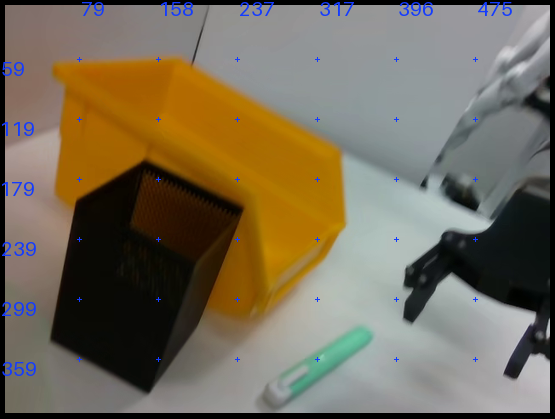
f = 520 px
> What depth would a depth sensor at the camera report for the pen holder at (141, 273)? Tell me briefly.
I'd say 275 mm.
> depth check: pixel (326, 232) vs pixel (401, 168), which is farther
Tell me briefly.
pixel (401, 168)
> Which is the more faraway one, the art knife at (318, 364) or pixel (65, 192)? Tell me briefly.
Pixel (65, 192) is more distant.
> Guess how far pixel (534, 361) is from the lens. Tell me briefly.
About 491 mm.
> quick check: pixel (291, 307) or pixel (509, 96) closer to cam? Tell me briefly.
Pixel (291, 307) is the nearer one.
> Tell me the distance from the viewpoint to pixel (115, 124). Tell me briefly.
Looks like 366 mm.
